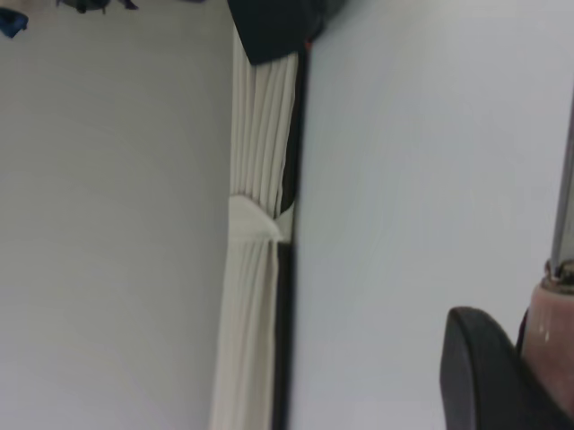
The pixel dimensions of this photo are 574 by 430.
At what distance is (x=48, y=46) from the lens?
1358mm

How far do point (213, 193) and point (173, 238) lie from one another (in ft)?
0.527

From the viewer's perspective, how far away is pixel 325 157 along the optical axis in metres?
1.090

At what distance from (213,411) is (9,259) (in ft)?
2.041

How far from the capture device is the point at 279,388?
1.257m

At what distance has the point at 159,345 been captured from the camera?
1471mm

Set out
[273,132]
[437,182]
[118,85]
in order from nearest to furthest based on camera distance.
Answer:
[437,182] < [273,132] < [118,85]

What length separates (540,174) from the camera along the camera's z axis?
0.525m

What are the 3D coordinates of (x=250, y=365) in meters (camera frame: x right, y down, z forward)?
(-0.095, 0.323, 1.229)

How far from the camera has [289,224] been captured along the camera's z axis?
4.115ft

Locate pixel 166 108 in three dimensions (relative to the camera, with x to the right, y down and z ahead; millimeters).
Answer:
(-333, -297, 1450)

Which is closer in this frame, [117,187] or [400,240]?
[400,240]

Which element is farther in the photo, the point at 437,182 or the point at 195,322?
the point at 195,322

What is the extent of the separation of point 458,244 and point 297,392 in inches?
26.46

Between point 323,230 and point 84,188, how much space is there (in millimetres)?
671

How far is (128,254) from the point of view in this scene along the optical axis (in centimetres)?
143.5

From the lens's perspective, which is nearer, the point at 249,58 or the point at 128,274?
the point at 249,58

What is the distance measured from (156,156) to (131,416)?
27.08 inches

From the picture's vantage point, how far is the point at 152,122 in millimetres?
1442

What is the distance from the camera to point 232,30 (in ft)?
4.813

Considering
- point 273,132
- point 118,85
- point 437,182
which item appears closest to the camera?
point 437,182

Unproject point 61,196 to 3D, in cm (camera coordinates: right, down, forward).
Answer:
(-57.6, -6.2, 137.8)

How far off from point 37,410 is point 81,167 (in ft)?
2.026
